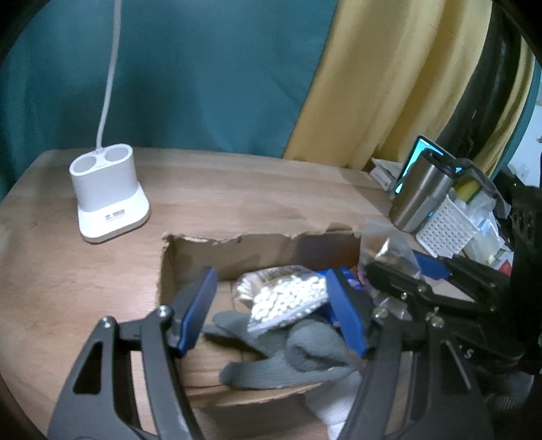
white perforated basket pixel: (444, 230)
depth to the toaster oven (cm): not visible
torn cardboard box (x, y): (237, 241)
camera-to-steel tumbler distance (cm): 30.7
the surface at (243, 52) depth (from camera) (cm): 25.2
